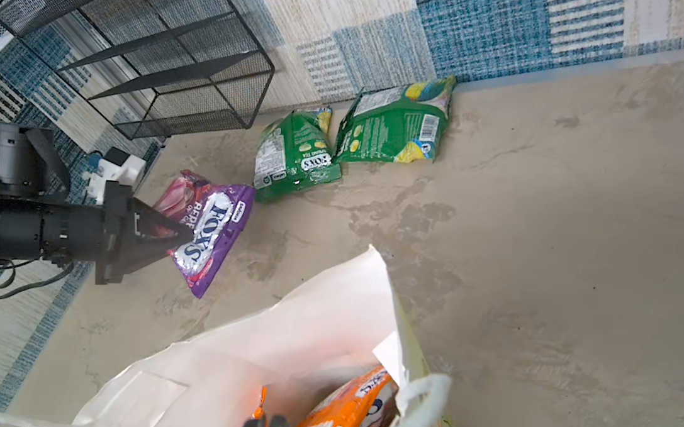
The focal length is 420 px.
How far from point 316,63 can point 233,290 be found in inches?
14.57

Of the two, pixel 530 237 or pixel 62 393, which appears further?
pixel 62 393

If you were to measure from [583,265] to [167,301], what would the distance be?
522 millimetres

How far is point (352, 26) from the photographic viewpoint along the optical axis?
24.84 inches

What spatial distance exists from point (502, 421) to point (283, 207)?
1.215 feet

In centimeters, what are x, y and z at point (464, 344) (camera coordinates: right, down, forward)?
(10.8, 11.4, 42.7)

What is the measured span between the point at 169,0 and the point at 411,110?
0.43 metres

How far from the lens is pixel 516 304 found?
43.3cm

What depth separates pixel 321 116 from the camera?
683 millimetres

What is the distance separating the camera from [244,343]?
0.24m

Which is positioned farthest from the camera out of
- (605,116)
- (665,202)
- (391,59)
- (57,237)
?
(391,59)

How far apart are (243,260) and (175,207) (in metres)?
0.14

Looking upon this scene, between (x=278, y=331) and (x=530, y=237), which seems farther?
(x=530, y=237)

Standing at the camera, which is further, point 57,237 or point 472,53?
point 472,53

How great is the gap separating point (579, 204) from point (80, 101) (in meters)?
0.86

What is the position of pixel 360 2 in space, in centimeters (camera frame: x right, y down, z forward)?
(2.1, -27.4, 59.8)

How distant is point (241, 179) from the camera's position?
71.2 centimetres

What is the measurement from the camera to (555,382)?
0.39 metres

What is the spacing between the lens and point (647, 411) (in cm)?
35.9

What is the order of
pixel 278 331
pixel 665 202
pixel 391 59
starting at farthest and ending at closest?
pixel 391 59, pixel 665 202, pixel 278 331

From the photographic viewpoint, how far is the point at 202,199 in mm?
478

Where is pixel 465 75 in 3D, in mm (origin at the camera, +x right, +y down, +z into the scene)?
(170, -186, 648)

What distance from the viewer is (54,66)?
73.9cm
